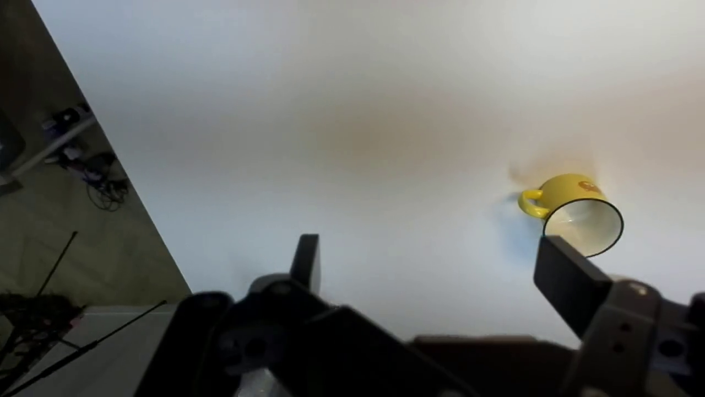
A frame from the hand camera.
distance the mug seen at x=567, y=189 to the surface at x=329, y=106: 343 millimeters
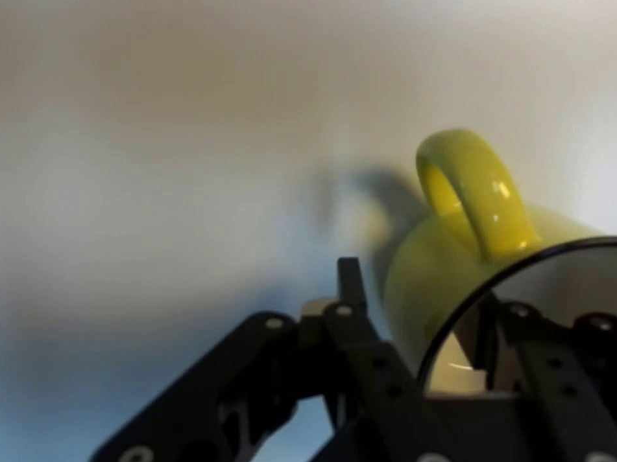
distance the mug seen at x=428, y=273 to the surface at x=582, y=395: 74 millimeters
